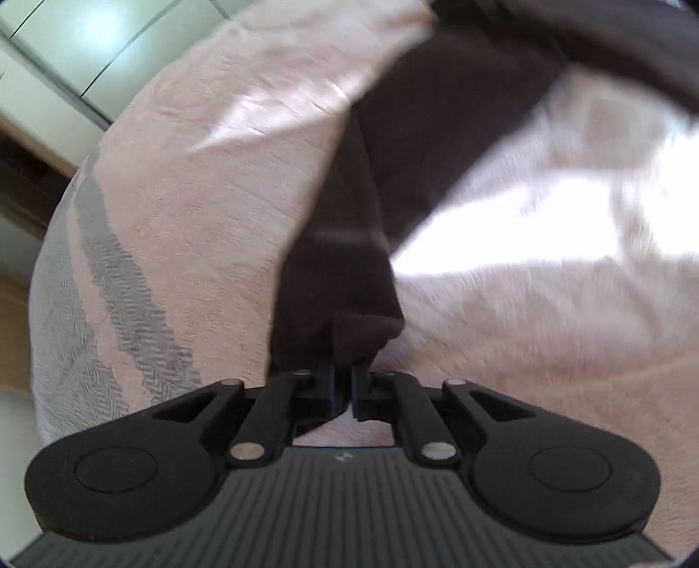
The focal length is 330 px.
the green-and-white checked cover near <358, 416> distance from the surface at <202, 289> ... not in view
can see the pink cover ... YES
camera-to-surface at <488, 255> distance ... 164 millimeters
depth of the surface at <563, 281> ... 142 millimeters
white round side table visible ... NO
